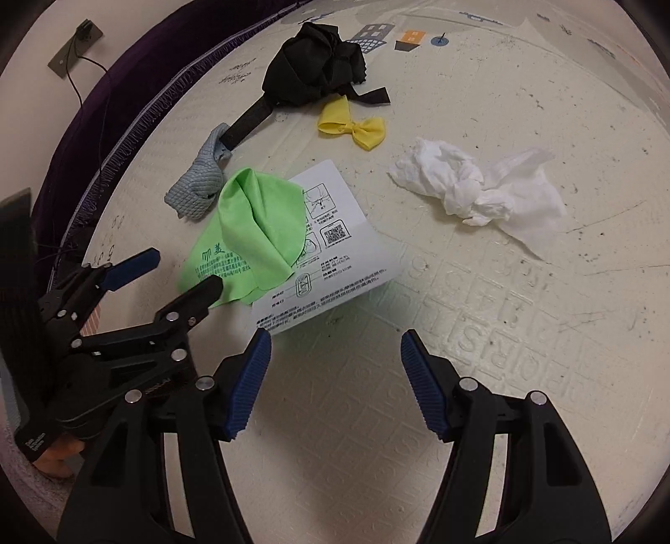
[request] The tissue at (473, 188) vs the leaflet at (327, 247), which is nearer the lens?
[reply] the tissue
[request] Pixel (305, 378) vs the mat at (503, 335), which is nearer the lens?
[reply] the mat at (503, 335)
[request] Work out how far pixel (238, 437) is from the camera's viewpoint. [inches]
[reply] roughly 6.0 inches
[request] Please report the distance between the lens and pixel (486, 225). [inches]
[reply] roughly 5.8 inches
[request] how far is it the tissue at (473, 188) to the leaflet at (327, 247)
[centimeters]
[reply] roughly 9.9 centimeters
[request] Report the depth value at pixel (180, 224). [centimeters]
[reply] roughly 22.4 centimeters
